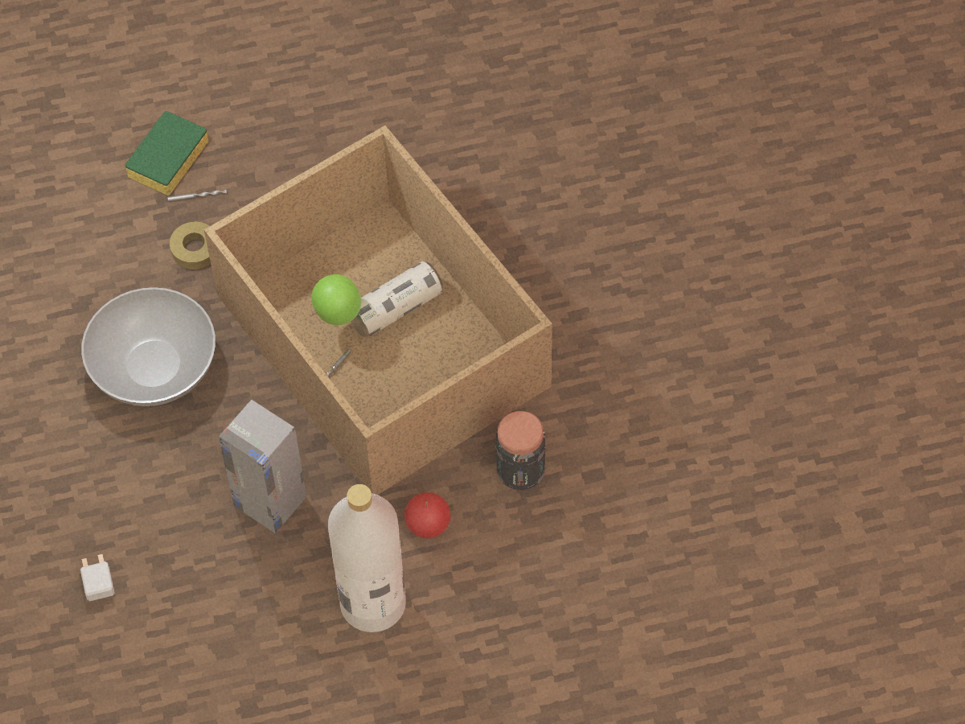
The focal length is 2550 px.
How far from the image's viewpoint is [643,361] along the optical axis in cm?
358.2

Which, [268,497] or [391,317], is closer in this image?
[268,497]

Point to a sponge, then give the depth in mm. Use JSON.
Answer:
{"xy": [166, 153], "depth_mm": 3737}

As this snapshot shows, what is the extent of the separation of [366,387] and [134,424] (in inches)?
12.81

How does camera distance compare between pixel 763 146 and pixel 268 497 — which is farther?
pixel 763 146

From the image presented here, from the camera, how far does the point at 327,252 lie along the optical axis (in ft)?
12.072

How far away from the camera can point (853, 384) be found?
355.8 cm

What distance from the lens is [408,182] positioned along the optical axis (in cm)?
359.8

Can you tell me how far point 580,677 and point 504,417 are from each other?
1.181 feet

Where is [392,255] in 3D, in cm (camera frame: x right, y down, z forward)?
(-12.9, -15.3, 367.5)

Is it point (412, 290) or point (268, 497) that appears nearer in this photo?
point (268, 497)

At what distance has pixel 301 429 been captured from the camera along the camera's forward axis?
353.7 centimetres

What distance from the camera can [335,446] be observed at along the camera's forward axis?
3.509 m

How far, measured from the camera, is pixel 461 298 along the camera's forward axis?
3636 millimetres

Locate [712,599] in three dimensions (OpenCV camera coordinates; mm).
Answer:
(305, 316, 3396)

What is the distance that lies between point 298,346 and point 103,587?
41.3cm

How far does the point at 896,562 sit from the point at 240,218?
3.303 ft

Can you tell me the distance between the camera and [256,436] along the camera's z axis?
3.306 metres
